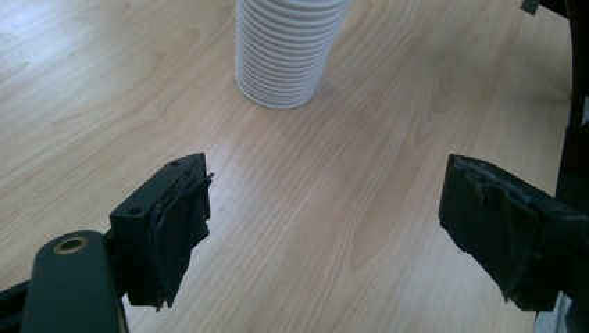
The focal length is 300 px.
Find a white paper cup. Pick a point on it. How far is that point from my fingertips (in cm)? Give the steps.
Where the fingertips would meet: pixel (320, 186), depth ~ 11.4 cm
White paper cup: pixel (286, 28), depth ~ 18.2 cm
Ahead = object depth - fingertip depth = 18.2 - 11.4 = 6.8 cm
Right of the fingertips ~ -1.4 cm
Down from the fingertips ~ -9.1 cm
Total distance = sqrt(ahead**2 + right**2 + down**2) = sqrt(6.8**2 + (-1.4)**2 + (-9.1)**2) = 11.4 cm
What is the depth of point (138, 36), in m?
0.26
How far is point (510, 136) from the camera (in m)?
0.29
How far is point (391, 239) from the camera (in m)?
0.22
